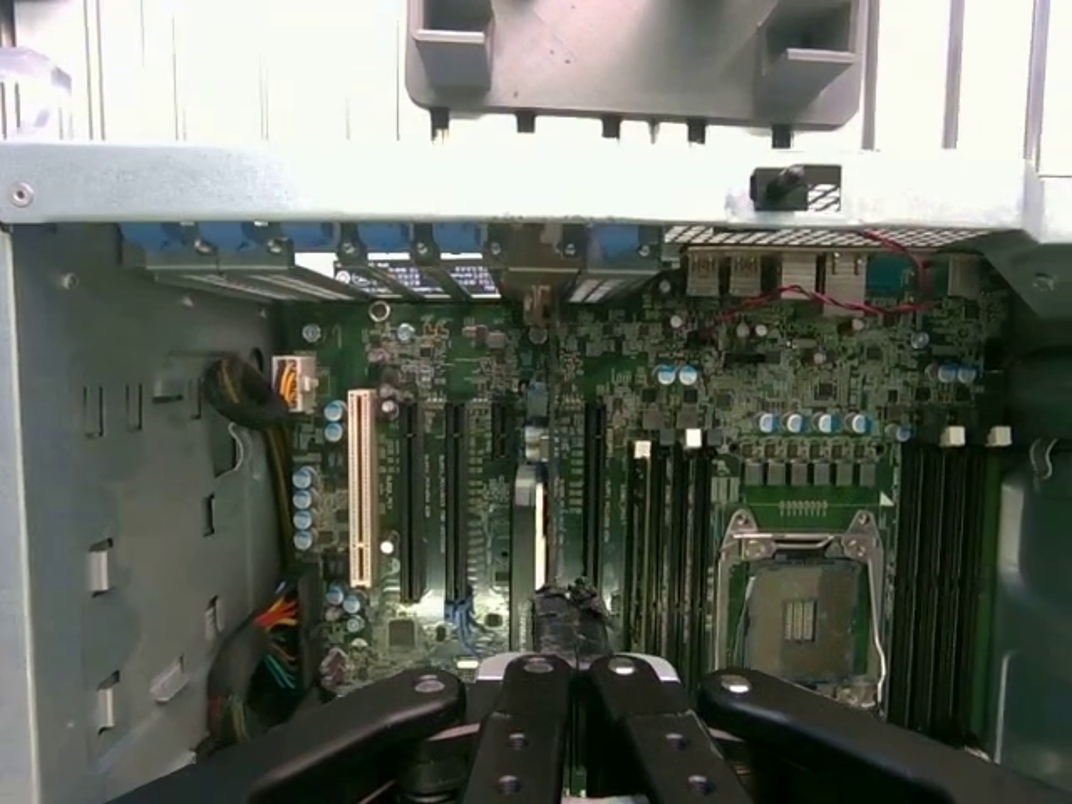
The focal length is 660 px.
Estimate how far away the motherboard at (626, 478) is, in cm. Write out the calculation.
Actual span ≈ 27.3 cm
Edge pixels: (294, 475), (902, 481)
Span in the image = √((902 − 294)² + (481 − 475)²) = 608 px
Distance from the camera = focal length × actual span / span in the image = 660 × 27.3 / 608 = 29.6 cm
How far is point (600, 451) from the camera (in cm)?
29.0
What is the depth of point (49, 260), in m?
0.157
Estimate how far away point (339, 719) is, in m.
0.089
